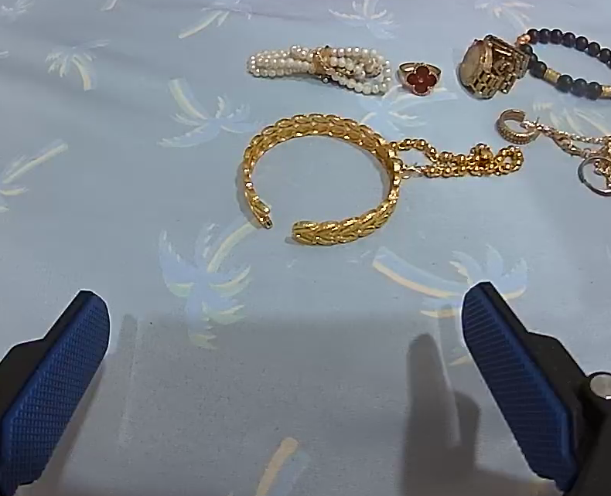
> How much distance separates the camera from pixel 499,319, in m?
It's about 0.10 m away.
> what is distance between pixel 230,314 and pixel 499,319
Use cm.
My estimate is 8 cm.
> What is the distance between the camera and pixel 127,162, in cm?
I'd estimate 18 cm.
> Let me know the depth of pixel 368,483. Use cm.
About 12 cm.
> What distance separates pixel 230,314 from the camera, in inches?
It's about 6 in away.
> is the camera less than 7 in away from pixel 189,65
no
